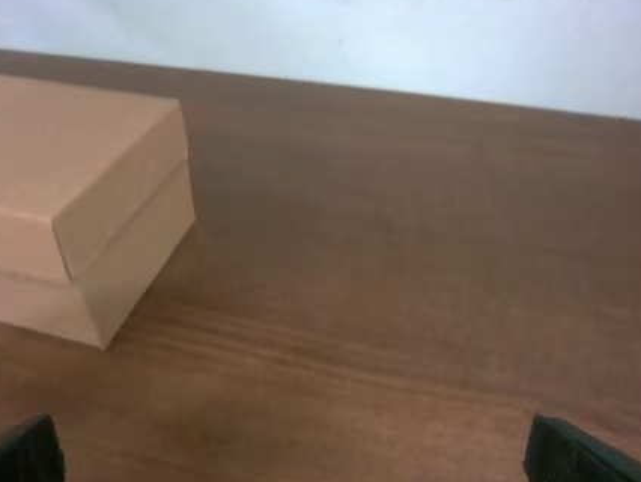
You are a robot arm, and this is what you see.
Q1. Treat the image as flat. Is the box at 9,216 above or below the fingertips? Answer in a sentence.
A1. The box at 9,216 appears above the fingertips in the image.

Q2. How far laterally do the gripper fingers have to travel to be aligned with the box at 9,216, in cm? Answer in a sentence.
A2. Lining my fingers up with the box at 9,216 takes a sideways move of 13.8 cm to the left.

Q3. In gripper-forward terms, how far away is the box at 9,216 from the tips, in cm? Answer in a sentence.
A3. Looking down the gripper's axis, the fingertips are behind the box at 9,216 by 14.5 cm.

